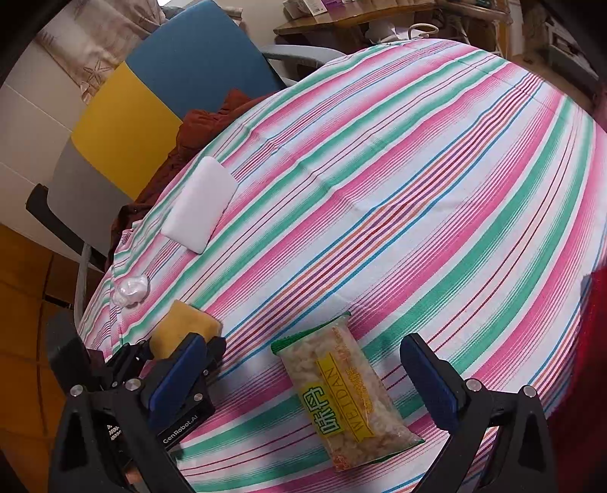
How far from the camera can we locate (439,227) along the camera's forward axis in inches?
5.94

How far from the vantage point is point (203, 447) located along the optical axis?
16.2 cm

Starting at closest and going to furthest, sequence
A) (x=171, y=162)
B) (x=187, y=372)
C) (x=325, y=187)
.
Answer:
(x=187, y=372) → (x=325, y=187) → (x=171, y=162)

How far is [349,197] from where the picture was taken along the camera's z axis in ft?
0.632

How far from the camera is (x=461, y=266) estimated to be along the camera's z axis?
13.5 centimetres

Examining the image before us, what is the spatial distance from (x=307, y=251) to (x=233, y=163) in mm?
185

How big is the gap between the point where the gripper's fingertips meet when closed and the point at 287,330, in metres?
0.050

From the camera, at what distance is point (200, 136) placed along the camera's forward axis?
1.086 feet

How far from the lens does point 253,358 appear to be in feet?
0.587

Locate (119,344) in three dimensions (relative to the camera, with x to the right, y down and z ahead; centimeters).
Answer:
(-29.0, 12.4, 27.1)

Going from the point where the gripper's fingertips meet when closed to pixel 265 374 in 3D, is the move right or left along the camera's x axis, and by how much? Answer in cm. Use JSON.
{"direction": "left", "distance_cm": 3.0}

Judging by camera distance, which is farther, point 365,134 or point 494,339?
point 365,134

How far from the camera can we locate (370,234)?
17.4cm

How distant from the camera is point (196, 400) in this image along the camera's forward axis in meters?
0.130

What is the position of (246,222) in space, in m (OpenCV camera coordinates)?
(-0.059, -0.045, 0.236)

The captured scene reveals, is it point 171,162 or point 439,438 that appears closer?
point 439,438

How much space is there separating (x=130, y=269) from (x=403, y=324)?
413 millimetres

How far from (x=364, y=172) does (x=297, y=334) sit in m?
0.150

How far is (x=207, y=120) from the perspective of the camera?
1.091 feet

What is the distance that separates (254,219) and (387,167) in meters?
0.139

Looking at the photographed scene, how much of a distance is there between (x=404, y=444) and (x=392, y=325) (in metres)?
0.079

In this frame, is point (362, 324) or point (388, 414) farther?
point (362, 324)

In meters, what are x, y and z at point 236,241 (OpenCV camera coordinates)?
(-0.068, -0.025, 0.233)

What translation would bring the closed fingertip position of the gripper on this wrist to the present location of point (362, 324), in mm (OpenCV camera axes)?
(40, 4, 25)

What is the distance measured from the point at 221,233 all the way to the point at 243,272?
6.4 centimetres

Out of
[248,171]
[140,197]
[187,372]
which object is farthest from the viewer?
[140,197]

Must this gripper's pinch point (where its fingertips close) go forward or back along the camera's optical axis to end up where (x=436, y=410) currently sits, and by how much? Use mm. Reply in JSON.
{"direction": "back", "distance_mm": 64}
